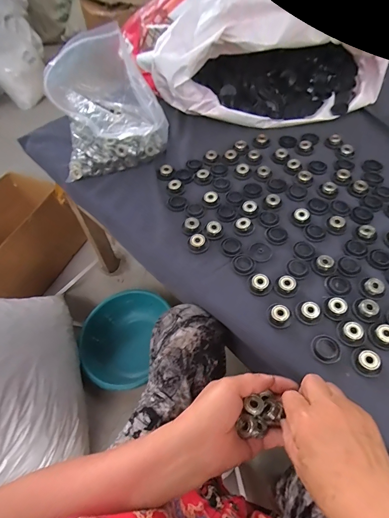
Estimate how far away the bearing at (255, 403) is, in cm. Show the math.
Edges: (254, 394), (254, 416)
Real size ~ 2.3 cm
Apparent size = 416 - 394 = 22 px
Focal length ~ 320 px
Distance = focal length * real size / apparent size = 320 * 2.3 / 22 = 33.5 cm
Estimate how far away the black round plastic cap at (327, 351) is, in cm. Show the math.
Edges: (312, 349), (340, 349)
Real size ~ 3.3 cm
Apparent size = 340 - 312 = 28 px
Distance = focal length * real size / apparent size = 320 * 3.3 / 28 = 37.7 cm
